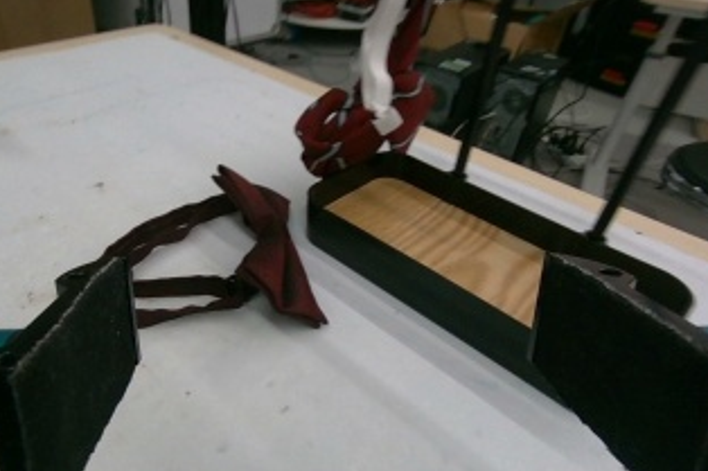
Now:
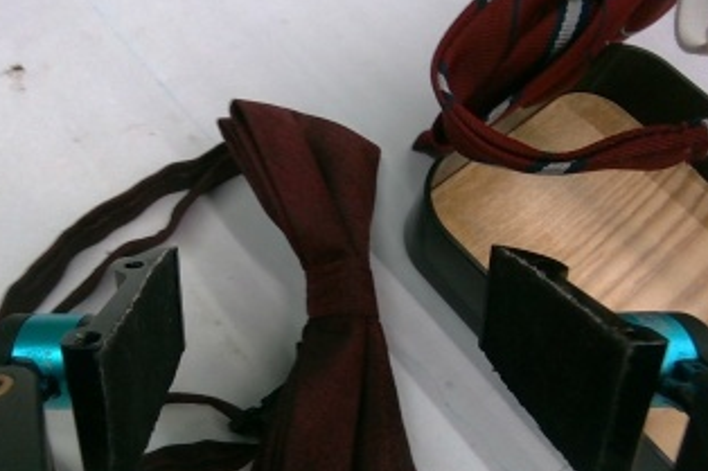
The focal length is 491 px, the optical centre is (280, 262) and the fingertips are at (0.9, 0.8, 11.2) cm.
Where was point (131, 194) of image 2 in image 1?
[165, 216]
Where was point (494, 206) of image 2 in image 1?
[348, 213]
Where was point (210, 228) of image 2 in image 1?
[206, 236]
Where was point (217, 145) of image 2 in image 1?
[210, 198]
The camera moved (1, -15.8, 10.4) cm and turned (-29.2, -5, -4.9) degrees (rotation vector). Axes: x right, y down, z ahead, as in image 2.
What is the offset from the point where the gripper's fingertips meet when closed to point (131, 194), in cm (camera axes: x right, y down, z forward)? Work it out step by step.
Match in image 1: (165, 216)
Lens distortion: small
Corrected for the turn = (165, 216) rotated by (29.2, 5, 4.9) degrees = (208, -83)
Disparity in y = -83 − 194 = -277 px
Pixels from centre = -83 − 262 = -345 px
Depth = (focal length × move down − pixels from centre × move ahead) / disparity = (491 × (-15.8) − (-345) × 10.4) / (-277) = (-7757.8 − (-3588)) / (-277) = -4169.8 / (-277) = 15.1 cm
Right of the camera = (x − centre x) × depth / focal length = (131 − 280) × 15.1 / 491 = -4.6 cm
Down from the camera = (y − centre y) × depth / focal length = (194 − 262) × 15.1 / 491 = -2.1 cm
From the fingertips = (right, down, depth) − fingertips = (-4.6, -2.1, 15.1) − (0.9, 0.8, 11.2) = (-5.5, -2.9, 3.9) cm
Between the fingers? no
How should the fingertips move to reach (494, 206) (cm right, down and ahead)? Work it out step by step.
Match in image 1: (348, 213)
Lens distortion: small
Corrected for the turn = (348, 213) rotated by (29.2, 5, 4.9) degrees = (430, -74)
Disparity in y = -74 − 206 = -280 px
Pixels from centre = -74 − 262 = -336 px
Depth = (focal length × move down − pixels from centre × move ahead) / disparity = (491 × (-15.8) − (-336) × 10.4) / (-280) = (-7757.8 − (-3494.4)) / (-280) = -4263.4 / (-280) = 15.2 cm
Right of the camera = (x − centre x) × depth / focal length = (494 − 280) × 15.2 / 491 = 6.6 cm
Down from the camera = (y − centre y) × depth / focal length = (206 − 262) × 15.2 / 491 = -1.7 cm
From the fingertips = (right, down, depth) − fingertips = (6.6, -1.7, 15.2) − (0.9, 0.8, 11.2) = (5.7, -2.5, 4.0) cm
Between the fingers? no
